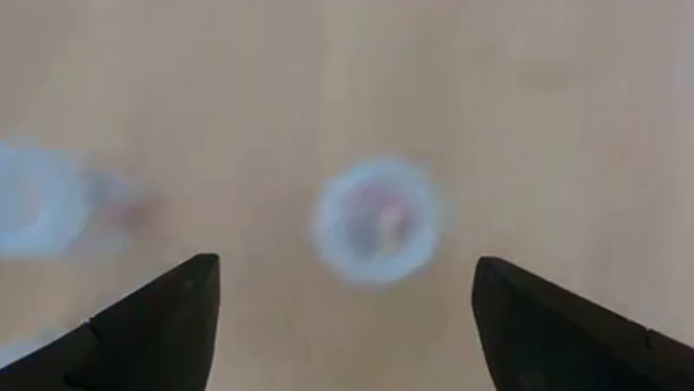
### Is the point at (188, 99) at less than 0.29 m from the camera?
yes

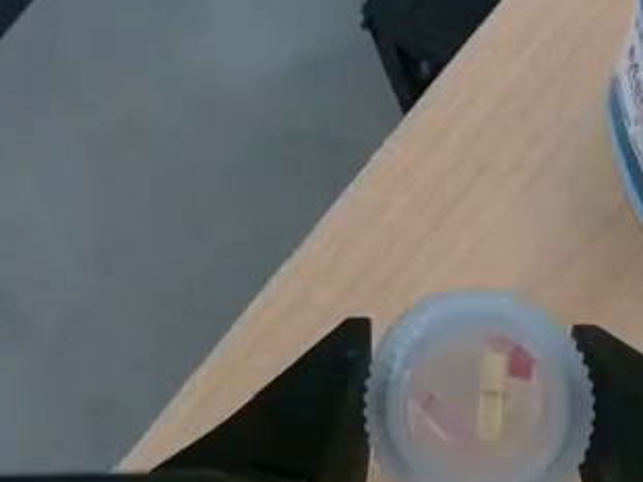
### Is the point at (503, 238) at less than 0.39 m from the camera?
yes

